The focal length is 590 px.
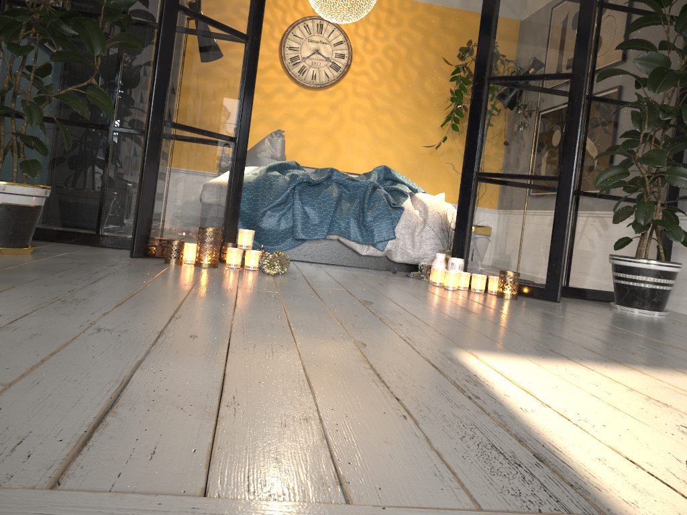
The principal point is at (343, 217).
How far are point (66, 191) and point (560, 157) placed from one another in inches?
103

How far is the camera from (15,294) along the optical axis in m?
1.63

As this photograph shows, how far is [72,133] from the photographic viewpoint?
313cm

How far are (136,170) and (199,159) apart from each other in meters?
0.42

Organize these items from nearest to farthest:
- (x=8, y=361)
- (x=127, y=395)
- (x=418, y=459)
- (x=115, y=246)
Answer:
(x=418, y=459)
(x=127, y=395)
(x=8, y=361)
(x=115, y=246)

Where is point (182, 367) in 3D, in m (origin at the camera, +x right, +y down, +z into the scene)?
(-0.30, 0.28, 1.12)

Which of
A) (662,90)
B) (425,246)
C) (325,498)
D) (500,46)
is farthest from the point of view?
(425,246)

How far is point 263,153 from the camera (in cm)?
497

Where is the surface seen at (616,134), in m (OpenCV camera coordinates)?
(1.67, -0.50, 3.62)

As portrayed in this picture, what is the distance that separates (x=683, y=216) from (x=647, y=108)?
105 centimetres

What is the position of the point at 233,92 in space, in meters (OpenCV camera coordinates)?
(-0.58, -0.66, 3.16)

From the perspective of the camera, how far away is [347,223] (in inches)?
148

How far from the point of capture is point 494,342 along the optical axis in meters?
1.77

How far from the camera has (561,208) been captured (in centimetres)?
313

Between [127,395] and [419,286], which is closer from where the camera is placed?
[127,395]

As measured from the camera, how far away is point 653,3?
3137 mm

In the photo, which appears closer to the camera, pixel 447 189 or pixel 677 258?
pixel 677 258

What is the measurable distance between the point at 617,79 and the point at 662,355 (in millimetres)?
2228

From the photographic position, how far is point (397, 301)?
2447 mm

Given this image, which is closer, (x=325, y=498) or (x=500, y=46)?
(x=325, y=498)

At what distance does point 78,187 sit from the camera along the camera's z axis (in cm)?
315

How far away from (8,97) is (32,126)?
89cm

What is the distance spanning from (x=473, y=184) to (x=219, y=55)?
158 centimetres
